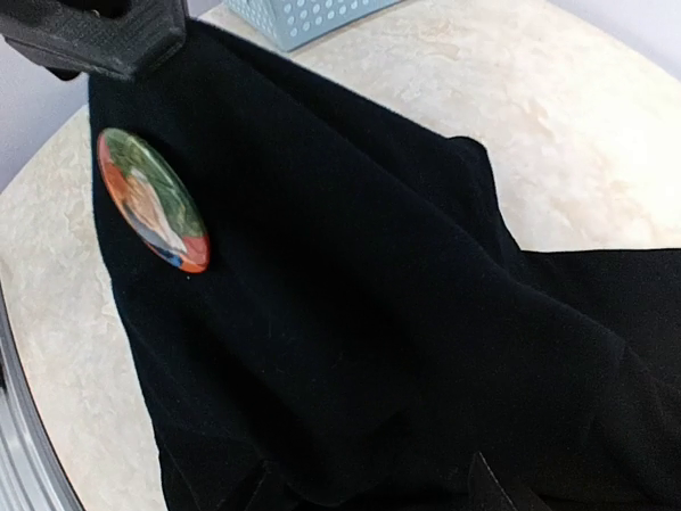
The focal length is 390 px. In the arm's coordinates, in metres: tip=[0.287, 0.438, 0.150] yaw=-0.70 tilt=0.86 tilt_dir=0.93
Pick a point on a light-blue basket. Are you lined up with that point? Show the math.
Light-blue basket: at (292, 23)
Spot straight below the gripper: (388, 453)
Gap right in the image ≈ -0.076 m
Gap up in the image ≈ 0.368 m
Image right, in the arm's axes = (cos(yaw), sin(yaw)) = (cos(-0.70), sin(-0.70)) = (0.765, -0.644)
Image up, in the arm's axes = (-sin(yaw), cos(yaw)) = (0.644, 0.765)
Move = gap right * image right + gap up * image up = -0.076 * (0.765, -0.644) + 0.368 * (0.644, 0.765) = (0.179, 0.330) m
Target = tip + move = (0.287, 0.438) + (0.179, 0.330) = (0.466, 0.768) m
Length of the move = sqrt(0.179^2 + 0.330^2) = 0.375 m
Lined up (within 0.02 m)? 0.375 >= 0.02, so no
